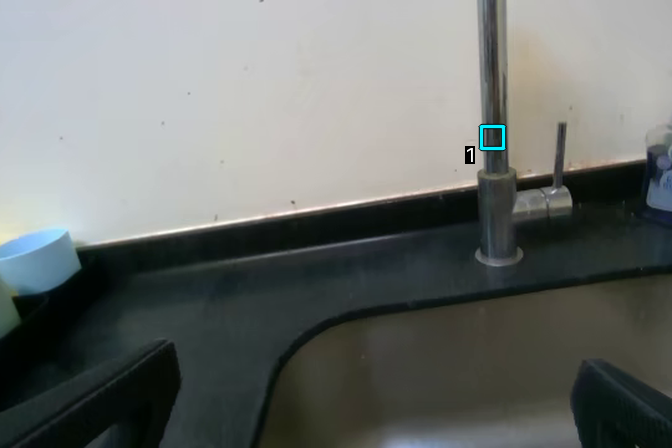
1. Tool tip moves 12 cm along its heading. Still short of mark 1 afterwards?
yes
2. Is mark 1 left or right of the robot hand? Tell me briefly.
My answer: right.
